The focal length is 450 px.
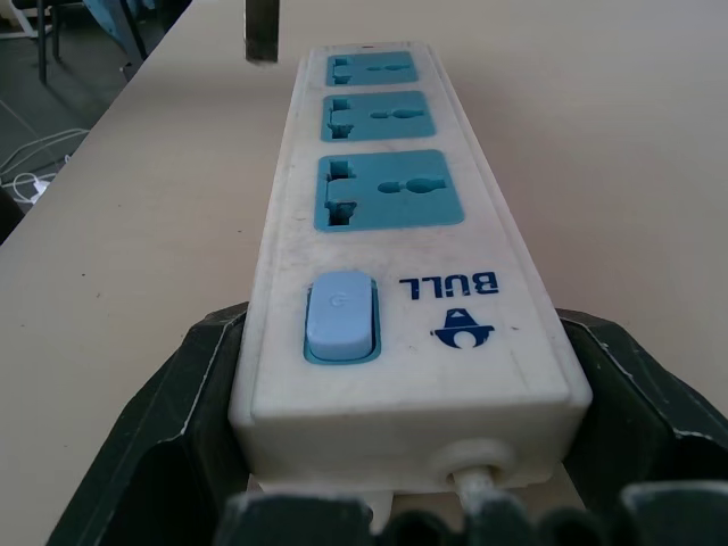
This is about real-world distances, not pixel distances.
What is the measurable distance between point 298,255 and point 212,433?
0.039m

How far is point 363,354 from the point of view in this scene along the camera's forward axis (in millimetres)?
71

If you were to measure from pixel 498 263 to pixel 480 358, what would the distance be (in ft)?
0.071

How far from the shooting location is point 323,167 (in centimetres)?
11.5

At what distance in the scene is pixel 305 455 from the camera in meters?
0.071

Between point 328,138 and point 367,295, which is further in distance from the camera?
point 328,138

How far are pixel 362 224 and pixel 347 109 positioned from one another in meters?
0.060

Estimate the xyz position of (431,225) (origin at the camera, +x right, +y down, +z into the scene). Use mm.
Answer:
(15, -10, 94)

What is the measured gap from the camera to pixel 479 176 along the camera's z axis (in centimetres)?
10.7

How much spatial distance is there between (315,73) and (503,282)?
0.121m

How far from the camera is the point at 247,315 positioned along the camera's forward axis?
8.0cm

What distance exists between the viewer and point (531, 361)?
0.068 meters

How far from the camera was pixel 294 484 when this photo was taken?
0.076 m

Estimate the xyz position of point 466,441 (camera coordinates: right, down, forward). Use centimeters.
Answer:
(1.7, 2.6, 6.9)

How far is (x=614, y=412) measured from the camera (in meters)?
0.064

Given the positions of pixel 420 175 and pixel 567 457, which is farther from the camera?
pixel 420 175

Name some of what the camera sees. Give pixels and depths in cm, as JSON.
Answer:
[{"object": "pale blue switch", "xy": [338, 315], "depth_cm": 7.3}]

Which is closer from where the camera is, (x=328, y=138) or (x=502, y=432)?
(x=502, y=432)
